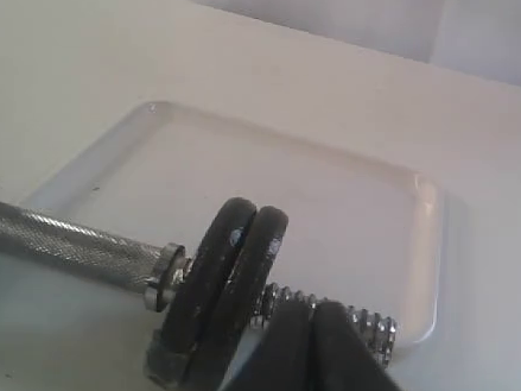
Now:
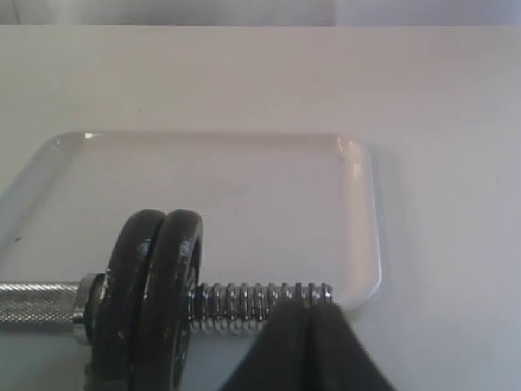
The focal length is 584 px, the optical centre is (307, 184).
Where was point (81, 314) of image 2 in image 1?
[156, 279]
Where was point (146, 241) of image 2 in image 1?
[239, 229]
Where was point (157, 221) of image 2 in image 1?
[250, 212]
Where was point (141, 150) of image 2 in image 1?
[225, 136]
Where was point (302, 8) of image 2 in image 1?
[402, 40]
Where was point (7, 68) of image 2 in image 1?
[115, 25]
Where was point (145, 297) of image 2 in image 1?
[228, 282]
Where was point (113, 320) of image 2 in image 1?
[194, 295]
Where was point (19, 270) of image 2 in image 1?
[93, 219]
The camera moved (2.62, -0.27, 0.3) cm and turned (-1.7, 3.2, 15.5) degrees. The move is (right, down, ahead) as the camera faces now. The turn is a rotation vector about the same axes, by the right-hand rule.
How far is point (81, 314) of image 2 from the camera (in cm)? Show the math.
In image 1: (156, 279)
Lens distortion: small
With the camera's turn undone = (156, 279) rotated by (1.7, -3.2, -15.5) degrees = (151, 304)
Disparity in x = 151 - 81 = 70 px
Pixels from centre = 151 - 307 = -156 px
Depth = (focal length · move right - pixels from centre · move ahead) / disparity = (584 · 2.62 - (-156) · 0.3) / 70 = (1530.08 - (-46.8)) / 70 = 1576.88 / 70 = 22.5 cm
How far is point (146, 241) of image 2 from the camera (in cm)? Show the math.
In image 1: (239, 229)
Lens distortion: small
With the camera's turn undone = (239, 229) rotated by (1.7, -3.2, -15.5) degrees = (219, 233)
Disparity in x = 219 - 146 = 73 px
Pixels from centre = 219 - 307 = -88 px
Depth = (focal length · move right - pixels from centre · move ahead) / disparity = (584 · 2.62 - (-88) · 0.3) / 73 = (1530.08 - (-26.4)) / 73 = 1556.48 / 73 = 21.3 cm
